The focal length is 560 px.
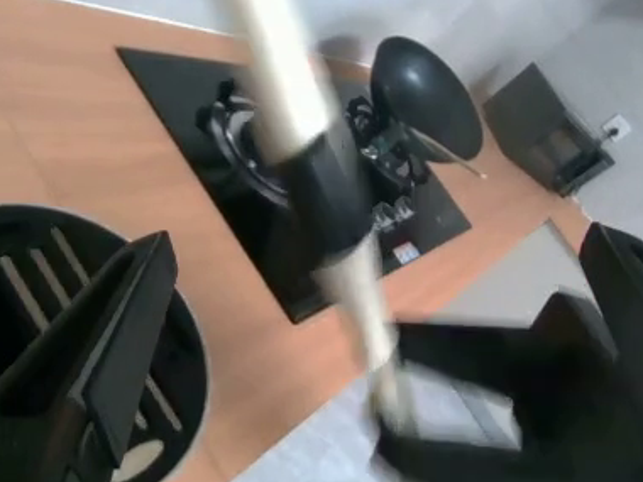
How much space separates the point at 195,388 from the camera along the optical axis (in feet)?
0.854

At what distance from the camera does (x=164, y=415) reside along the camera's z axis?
9.66 inches

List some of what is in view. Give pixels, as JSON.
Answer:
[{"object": "black hob", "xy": [291, 213]}, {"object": "spatula handle", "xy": [291, 112]}, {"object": "dark round utensil", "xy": [427, 97]}]

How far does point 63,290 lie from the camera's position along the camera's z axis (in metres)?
0.253

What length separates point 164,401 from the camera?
249 millimetres

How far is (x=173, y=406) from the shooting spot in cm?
24.9
